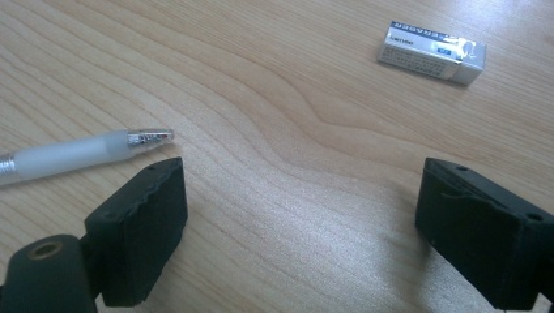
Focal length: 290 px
* **depth to the surface at [157, 39]:** 14.6 cm
* **depth to the surface at [465, 200]:** 6.8 cm
* **depth to the surface at [186, 187]:** 10.7 cm
